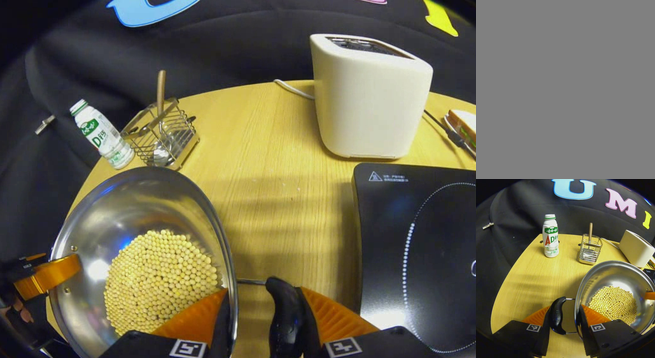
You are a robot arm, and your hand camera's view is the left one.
**Tell me by how much the point at [108, 109] is farther from the camera than the point at [243, 195].
1. 599 millimetres
2. 305 millimetres**
2

**How far apart are the point at [419, 237] and the point at [108, 109] in real space, point to point?
1. 1722 millimetres
2. 564 millimetres
3. 818 millimetres
4. 1187 millimetres**
3

**Can you tell me which is farther away, the point at [419, 237] or the point at [170, 163]?
1. the point at [419, 237]
2. the point at [170, 163]**
2

